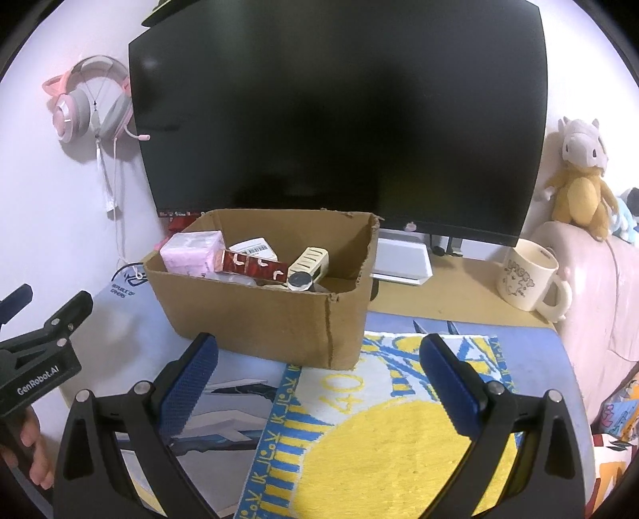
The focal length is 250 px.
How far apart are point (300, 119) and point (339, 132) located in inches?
1.95

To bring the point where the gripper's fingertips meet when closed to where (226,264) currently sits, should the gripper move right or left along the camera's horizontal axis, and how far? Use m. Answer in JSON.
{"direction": "left", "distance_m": 0.090}

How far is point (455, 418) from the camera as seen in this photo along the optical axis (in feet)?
0.21

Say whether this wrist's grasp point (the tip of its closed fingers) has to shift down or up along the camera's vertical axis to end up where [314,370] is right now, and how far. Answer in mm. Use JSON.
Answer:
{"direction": "down", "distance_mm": 70}

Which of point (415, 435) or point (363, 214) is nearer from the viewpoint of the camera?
point (415, 435)

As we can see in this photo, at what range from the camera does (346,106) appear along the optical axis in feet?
0.77

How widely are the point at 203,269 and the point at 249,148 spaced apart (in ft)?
0.56

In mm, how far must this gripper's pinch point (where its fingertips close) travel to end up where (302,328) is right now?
68

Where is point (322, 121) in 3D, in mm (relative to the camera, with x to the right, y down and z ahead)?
(4, -167, 250)

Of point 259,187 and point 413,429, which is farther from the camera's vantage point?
point 259,187

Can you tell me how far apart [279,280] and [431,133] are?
0.24 m

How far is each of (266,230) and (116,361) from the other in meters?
0.28

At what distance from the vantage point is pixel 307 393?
211mm

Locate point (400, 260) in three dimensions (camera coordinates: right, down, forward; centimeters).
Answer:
(11.8, -0.8, 33.9)

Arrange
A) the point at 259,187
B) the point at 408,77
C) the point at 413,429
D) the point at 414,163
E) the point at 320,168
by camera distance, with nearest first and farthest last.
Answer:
the point at 413,429 → the point at 408,77 → the point at 414,163 → the point at 320,168 → the point at 259,187

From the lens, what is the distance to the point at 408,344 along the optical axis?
0.26 metres

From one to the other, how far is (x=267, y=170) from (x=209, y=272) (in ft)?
0.51

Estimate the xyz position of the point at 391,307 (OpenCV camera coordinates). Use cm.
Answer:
(9.8, 5.5, 31.7)

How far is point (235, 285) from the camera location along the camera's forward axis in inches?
7.29

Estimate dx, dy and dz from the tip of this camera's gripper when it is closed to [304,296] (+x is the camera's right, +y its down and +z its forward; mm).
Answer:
(-11, -15, 44)

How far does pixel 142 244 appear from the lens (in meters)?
0.47

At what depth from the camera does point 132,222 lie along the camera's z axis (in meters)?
0.44

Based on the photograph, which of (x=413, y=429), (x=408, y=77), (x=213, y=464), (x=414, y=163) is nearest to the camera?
(x=213, y=464)

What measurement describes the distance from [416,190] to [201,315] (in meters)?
0.28

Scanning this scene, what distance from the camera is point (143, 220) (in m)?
0.47

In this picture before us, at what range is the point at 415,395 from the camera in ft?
0.66
